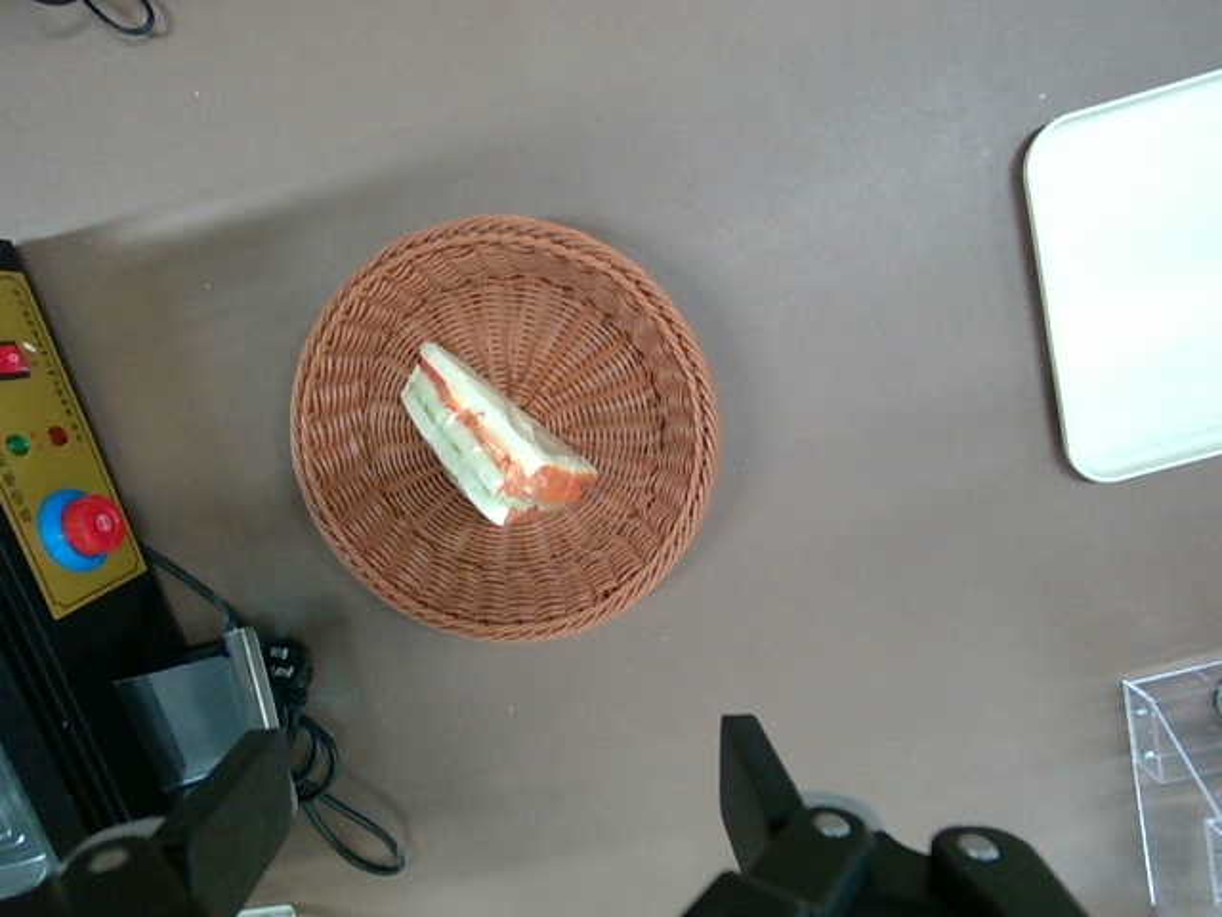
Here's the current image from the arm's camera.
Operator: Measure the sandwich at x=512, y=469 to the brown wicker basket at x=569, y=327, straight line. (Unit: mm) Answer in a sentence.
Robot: The direct distance between the sandwich at x=512, y=469 and the brown wicker basket at x=569, y=327 works out to 124 millimeters.
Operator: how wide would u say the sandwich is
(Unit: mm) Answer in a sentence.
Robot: The sandwich is roughly 64 millimeters across.
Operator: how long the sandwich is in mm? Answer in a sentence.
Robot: The object referred to as the sandwich is roughly 141 millimeters long.
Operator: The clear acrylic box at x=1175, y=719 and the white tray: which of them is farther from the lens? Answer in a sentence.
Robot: Looking at the clear acrylic box at x=1175, y=719 and the white tray, the one further back is the clear acrylic box.
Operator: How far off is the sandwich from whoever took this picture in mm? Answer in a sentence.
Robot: The distance between the lens and the sandwich is 470 millimeters.
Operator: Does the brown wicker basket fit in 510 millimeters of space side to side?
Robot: Yes.
